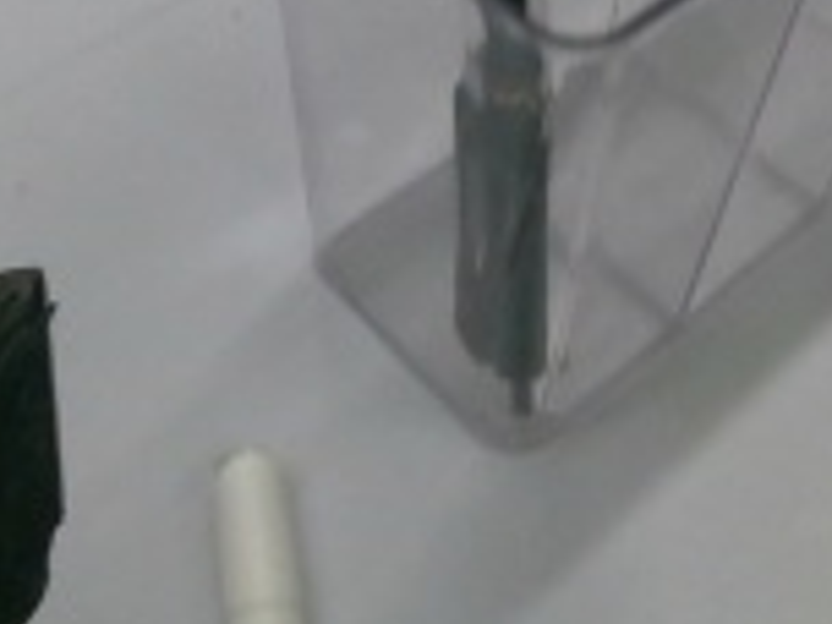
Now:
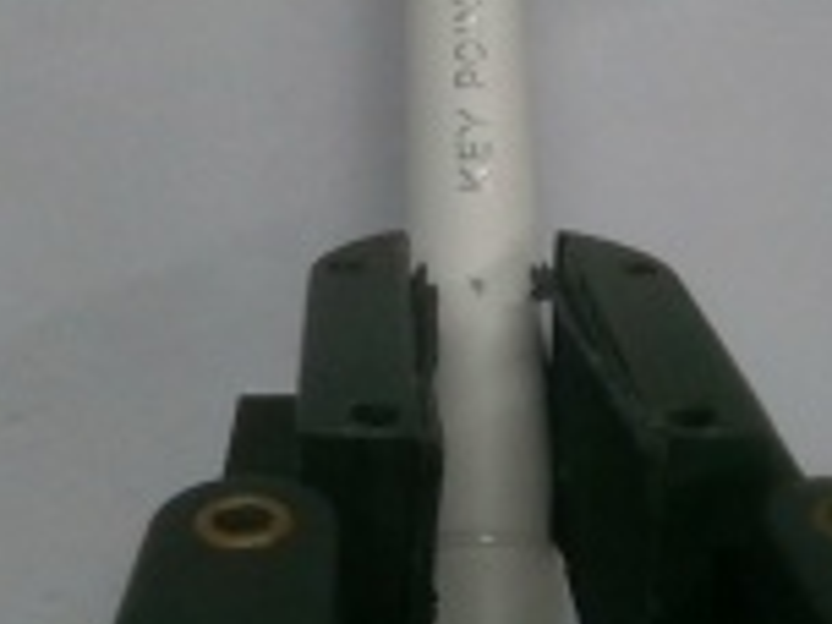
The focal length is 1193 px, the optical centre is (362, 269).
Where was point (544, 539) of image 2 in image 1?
out of view
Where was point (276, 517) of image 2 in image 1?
on the gripper
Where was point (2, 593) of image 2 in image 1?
out of view
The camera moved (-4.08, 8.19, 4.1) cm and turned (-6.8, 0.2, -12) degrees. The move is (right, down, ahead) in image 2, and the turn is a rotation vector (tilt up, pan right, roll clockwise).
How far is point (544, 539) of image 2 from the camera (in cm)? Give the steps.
Match in image 1: out of view, so can't triangulate
Estimated depth: about 8.6 cm
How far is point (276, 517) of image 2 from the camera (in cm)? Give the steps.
Match in image 1: it moves with the camera, so can't triangulate
Estimated depth: about 7.1 cm
